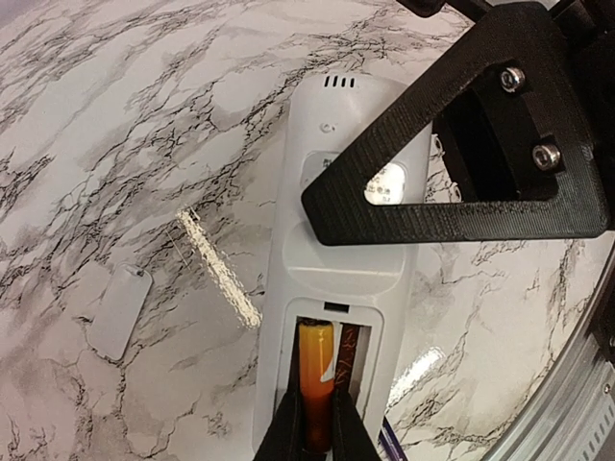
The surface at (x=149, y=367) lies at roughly one hundred seventy millimetres from the camera.
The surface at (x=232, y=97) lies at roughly two hundred thirty-six millimetres from the camera.
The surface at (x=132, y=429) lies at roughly one hundred fifty-five millimetres from the camera.
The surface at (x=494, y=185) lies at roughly ninety-eight millimetres from the camera.
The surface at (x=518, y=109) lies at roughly sixty-seven millimetres from the camera.
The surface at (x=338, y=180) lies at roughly seventy-eight millimetres from the camera.
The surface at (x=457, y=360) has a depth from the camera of one hundred ninety-eight millimetres.
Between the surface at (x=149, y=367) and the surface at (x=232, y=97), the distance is two hundred five millimetres.
